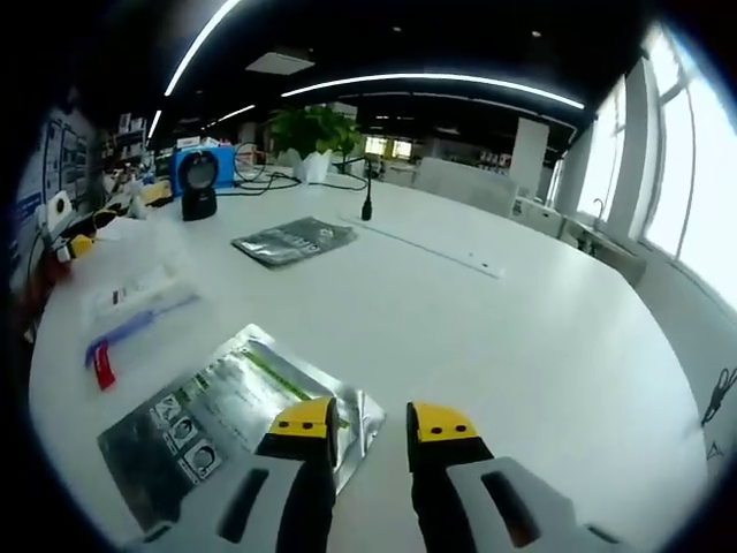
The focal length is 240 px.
Does the spot at (367, 121) appear deeper in the image than the blue box located at (225, 166)? Format: JSON
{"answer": true}
Work out how far the stand located at (199, 183) is from the camera's viewpoint. [centimetres] Roughly is fine. Format: JSON
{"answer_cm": 34}
Distance from camera: which is greater, the silver foil sheet pouch located at (219, 421) or the white table located at (484, 333)? Format: JSON
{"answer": "white table"}
What's the camera's distance to the spot at (245, 221)? [centimetres] Roughly is fine. Format: JSON
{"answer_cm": 37}
Report the depth value at the spot at (457, 133). [centimetres] Roughly is fine. Format: JSON
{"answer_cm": 449}
